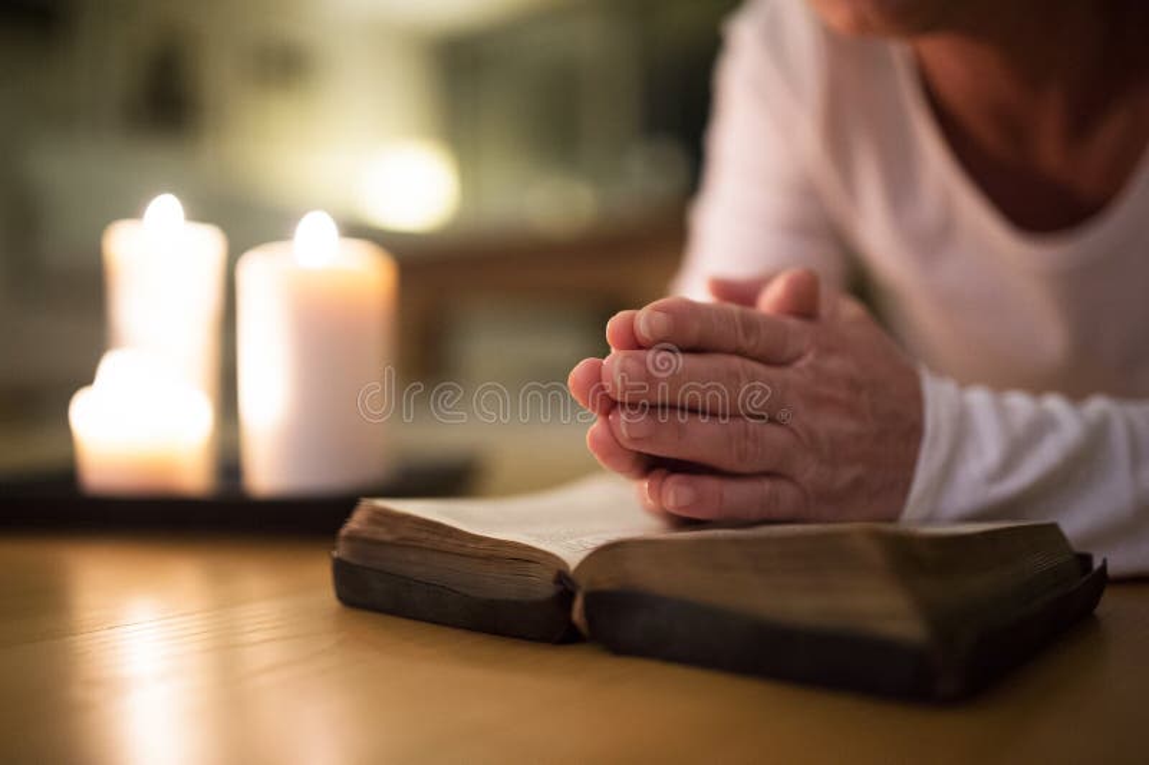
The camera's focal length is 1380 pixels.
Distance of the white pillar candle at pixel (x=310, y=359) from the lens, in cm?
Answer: I'd estimate 64.3 cm.
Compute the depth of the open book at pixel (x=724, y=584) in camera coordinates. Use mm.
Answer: Roughly 390 mm from the viewpoint.
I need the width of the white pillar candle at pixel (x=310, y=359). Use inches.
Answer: About 2.7 in, judging by the image.
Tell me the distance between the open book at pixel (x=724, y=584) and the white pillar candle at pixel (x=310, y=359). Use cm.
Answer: Around 31.0 cm.
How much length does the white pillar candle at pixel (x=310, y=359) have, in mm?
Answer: 132 mm.
